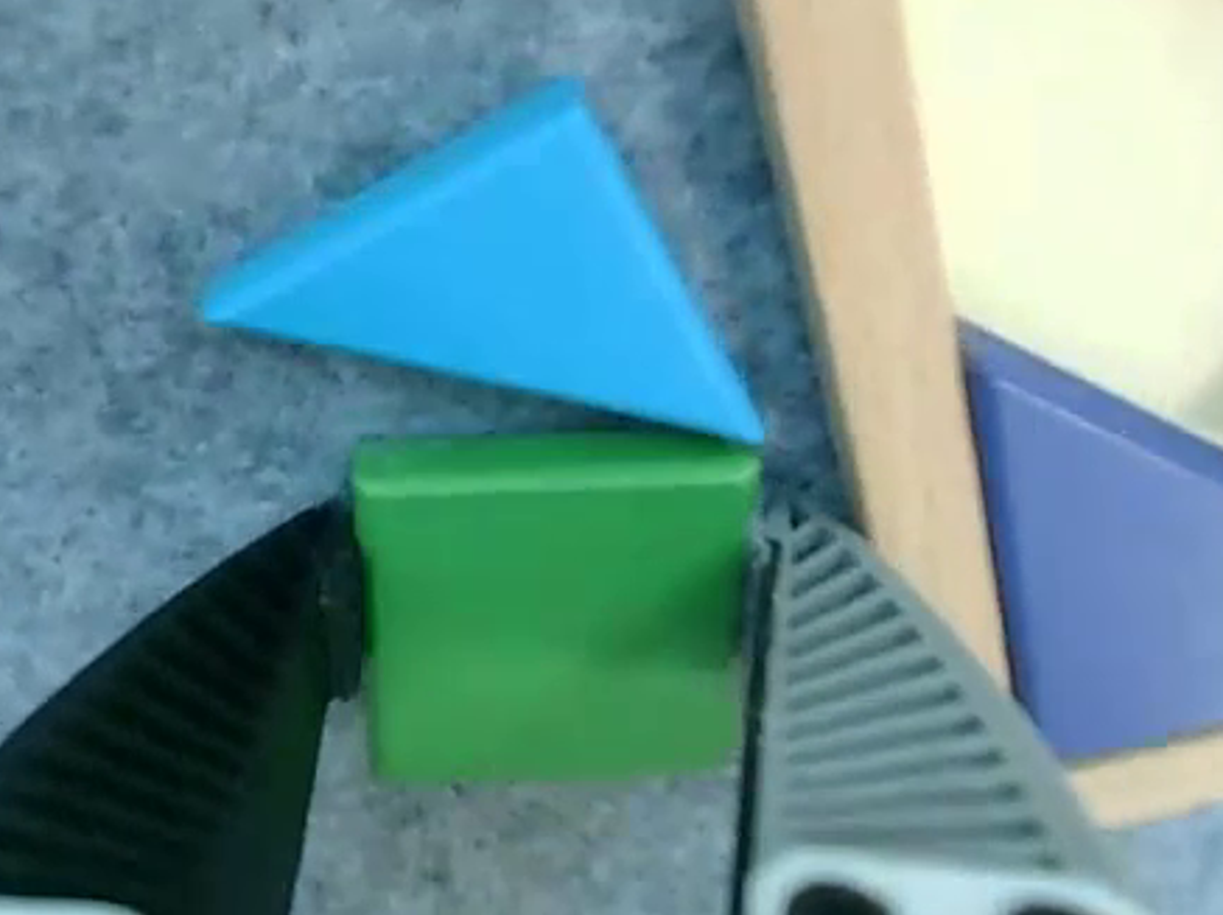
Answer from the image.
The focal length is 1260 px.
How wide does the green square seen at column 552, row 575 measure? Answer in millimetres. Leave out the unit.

33

